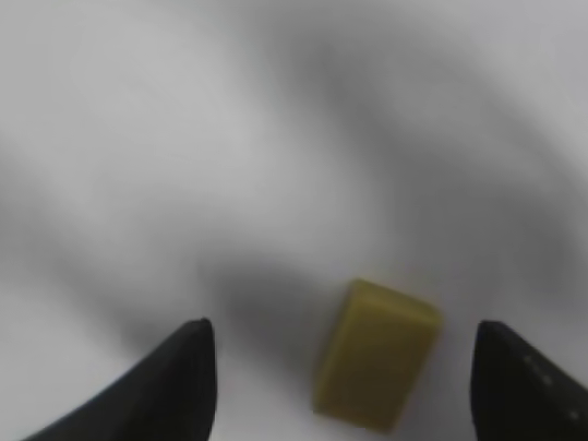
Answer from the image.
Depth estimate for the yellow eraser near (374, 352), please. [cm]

About 13 centimeters

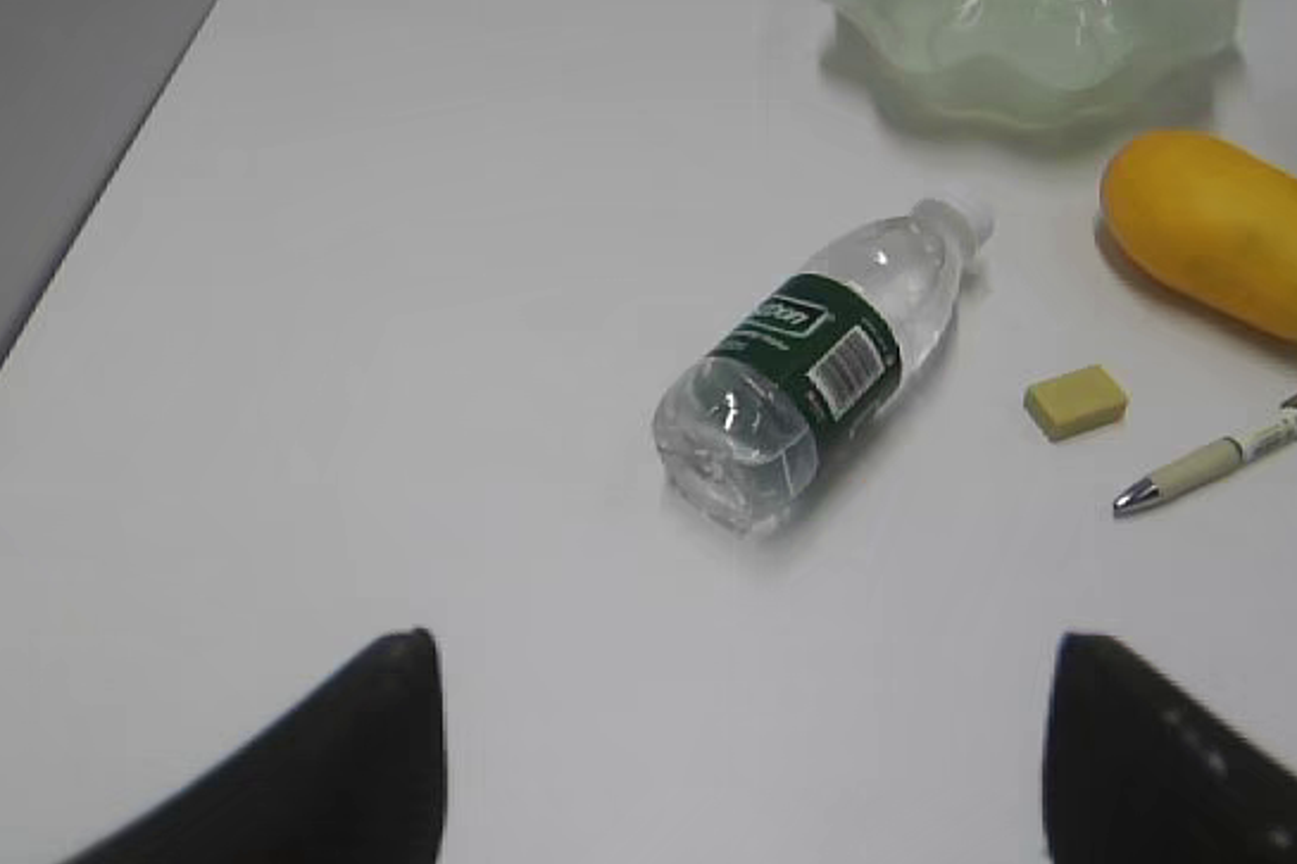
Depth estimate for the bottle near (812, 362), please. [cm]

About 40 centimeters

